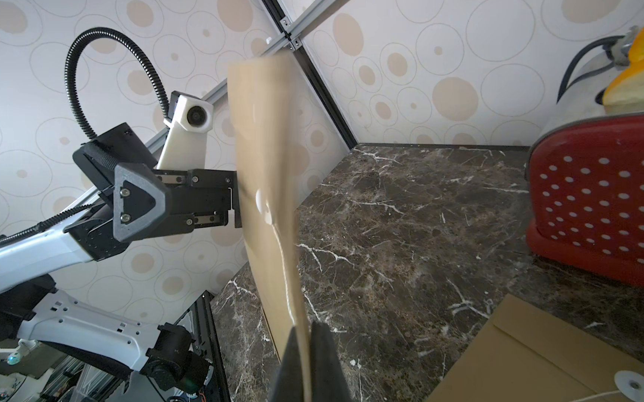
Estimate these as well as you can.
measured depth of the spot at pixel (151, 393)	62 centimeters
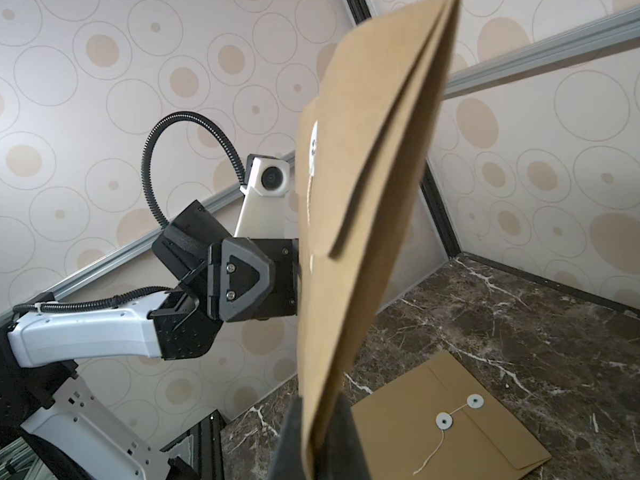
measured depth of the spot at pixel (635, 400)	49 centimeters
